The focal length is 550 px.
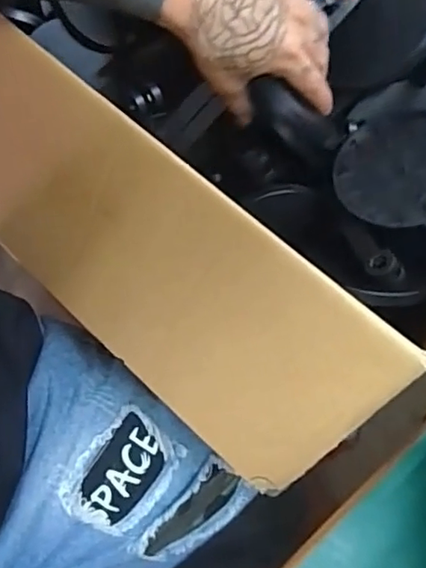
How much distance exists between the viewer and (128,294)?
1.442ft

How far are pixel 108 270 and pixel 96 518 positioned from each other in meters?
0.219

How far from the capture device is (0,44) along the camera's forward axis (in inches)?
16.03

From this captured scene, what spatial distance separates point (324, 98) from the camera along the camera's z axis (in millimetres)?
449

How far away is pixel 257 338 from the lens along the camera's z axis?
15.25 inches

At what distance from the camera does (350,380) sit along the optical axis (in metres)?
0.352

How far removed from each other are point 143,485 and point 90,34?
1.328 ft

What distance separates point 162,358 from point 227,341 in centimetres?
6.4

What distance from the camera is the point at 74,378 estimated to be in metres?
0.492

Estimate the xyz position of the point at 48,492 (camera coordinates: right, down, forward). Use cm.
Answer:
(-14.1, 17.5, 45.4)

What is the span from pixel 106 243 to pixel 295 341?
16.6 centimetres

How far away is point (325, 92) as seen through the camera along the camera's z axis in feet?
1.450

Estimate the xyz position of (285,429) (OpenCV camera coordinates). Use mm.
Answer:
(48, 100, 395)

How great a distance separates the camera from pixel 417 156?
1.461ft

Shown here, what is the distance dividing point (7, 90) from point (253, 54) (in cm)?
20.1

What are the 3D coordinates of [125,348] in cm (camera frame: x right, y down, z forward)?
(-7.5, 5.3, 45.5)

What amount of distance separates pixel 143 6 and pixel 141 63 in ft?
0.452

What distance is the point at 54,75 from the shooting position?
389 millimetres
